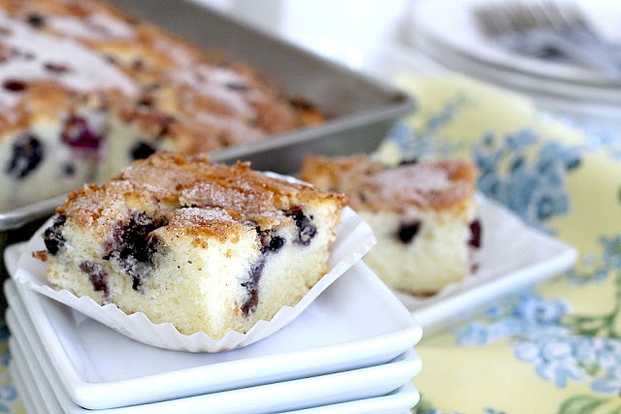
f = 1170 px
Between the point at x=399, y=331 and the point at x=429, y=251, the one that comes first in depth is the point at x=399, y=331.
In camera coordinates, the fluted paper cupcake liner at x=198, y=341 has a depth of 0.323 m.
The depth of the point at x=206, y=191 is 0.349 m.
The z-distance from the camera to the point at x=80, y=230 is 0.332 m.
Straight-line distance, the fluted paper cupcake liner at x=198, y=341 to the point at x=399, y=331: 0.055 m.
